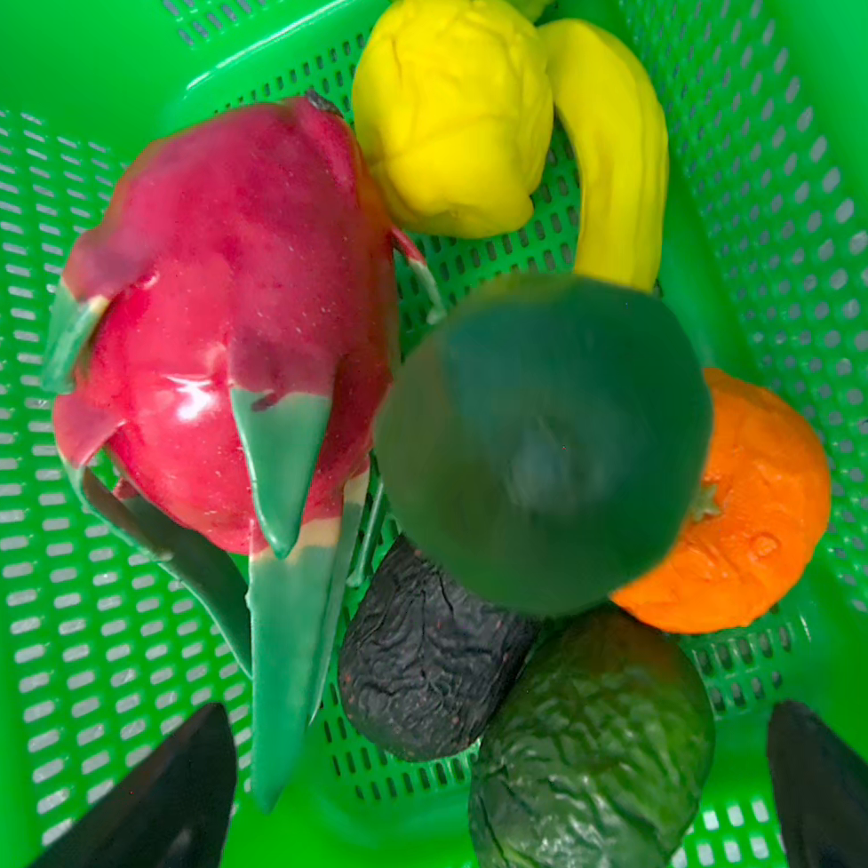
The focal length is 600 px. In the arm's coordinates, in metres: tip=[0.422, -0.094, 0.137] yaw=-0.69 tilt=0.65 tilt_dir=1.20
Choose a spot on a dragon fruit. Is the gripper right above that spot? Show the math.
Dragon fruit: pixel (229, 318)
Going straight down, the gripper lands at: (557, 623)
Error right in the image ≈ -0.069 m
Error up in the image ≈ 0.073 m
Image right, in the arm's axes = (cos(yaw), sin(yaw)) = (cos(-0.69), sin(-0.69)) = (0.771, -0.637)
Image up, in the arm's axes = (-sin(yaw), cos(yaw)) = (0.637, 0.771)
Move = error right * image right + error up * image up = -0.069 * (0.771, -0.637) + 0.073 * (0.637, 0.771) = (-0.007, 0.100) m
Target = tip + move = (0.422, -0.094) + (-0.007, 0.100) = (0.415, 0.006) m
Length of the move = sqrt((-0.007)^2 + 0.100^2) = 0.100 m
Lined up (within 0.02 m)? 0.100 >= 0.02, so no
